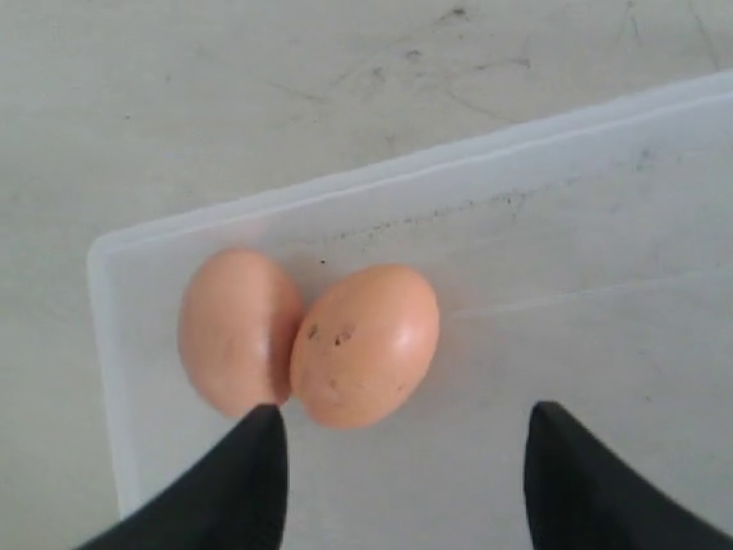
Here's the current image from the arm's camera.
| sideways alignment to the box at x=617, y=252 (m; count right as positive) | 0.068 |
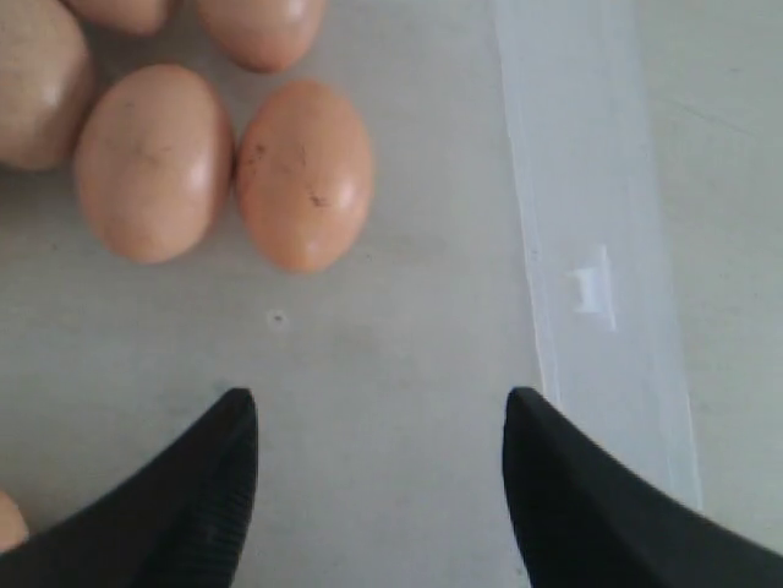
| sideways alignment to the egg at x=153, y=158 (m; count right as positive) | -0.063 |
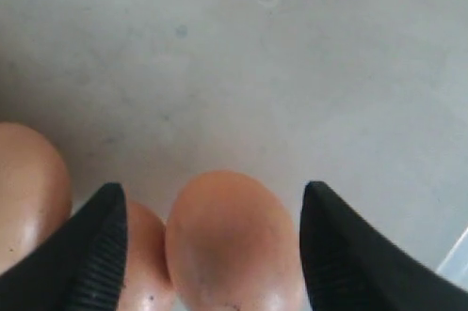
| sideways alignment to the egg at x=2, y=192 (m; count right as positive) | -0.065 |
